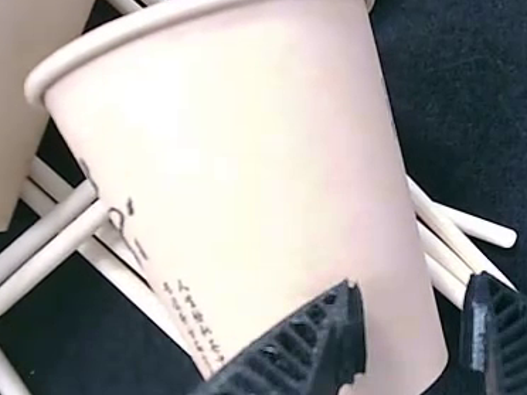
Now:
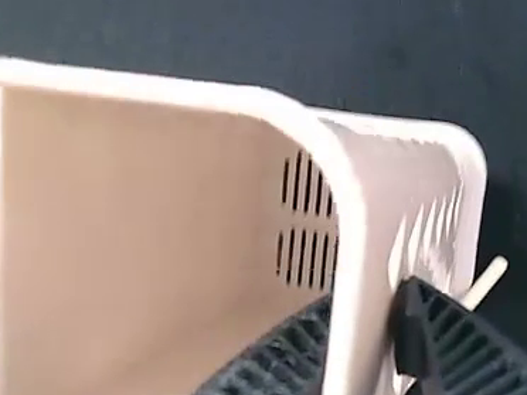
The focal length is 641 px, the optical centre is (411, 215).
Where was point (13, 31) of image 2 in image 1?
out of view
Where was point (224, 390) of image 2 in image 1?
on the gripper
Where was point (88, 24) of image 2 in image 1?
out of view
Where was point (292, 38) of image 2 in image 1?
out of view
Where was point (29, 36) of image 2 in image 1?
out of view
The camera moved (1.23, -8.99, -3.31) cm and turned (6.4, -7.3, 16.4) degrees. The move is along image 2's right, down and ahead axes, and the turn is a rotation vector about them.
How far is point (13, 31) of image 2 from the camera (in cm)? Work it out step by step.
In image 1: out of view, so can't triangulate
Depth by eye ≈ 29.8 cm
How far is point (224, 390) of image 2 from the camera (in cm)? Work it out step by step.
In image 1: it moves with the camera, so can't triangulate
Depth by eye ≈ 9.9 cm
